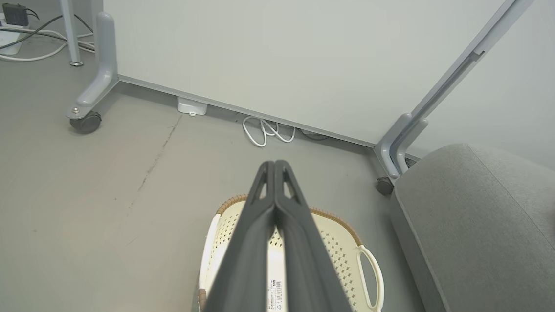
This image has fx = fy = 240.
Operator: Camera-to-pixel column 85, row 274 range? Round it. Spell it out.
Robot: Forty-one centimetres.
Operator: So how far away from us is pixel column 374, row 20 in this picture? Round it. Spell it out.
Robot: Sixty-one centimetres.
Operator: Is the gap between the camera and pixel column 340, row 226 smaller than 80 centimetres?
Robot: Yes.
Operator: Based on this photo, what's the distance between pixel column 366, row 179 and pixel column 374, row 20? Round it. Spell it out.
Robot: Fifty-three centimetres.
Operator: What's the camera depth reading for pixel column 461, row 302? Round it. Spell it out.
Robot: Forty-four centimetres.
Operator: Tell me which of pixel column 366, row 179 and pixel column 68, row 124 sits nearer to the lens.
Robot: Pixel column 68, row 124.
